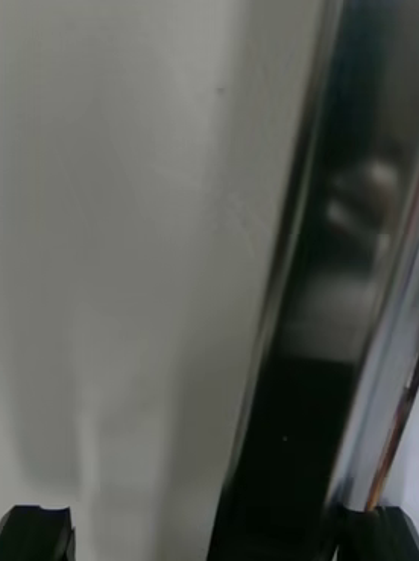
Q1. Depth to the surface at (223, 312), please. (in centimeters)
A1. Maybe 9.6 centimeters.

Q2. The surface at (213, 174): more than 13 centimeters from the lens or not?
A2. No

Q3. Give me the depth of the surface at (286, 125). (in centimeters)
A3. Looks like 8.2 centimeters.

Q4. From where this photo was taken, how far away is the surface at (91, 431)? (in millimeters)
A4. It's about 109 millimeters away.

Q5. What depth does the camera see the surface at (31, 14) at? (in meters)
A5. I'd say 0.081 meters.

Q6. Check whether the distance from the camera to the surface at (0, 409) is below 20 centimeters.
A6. Yes

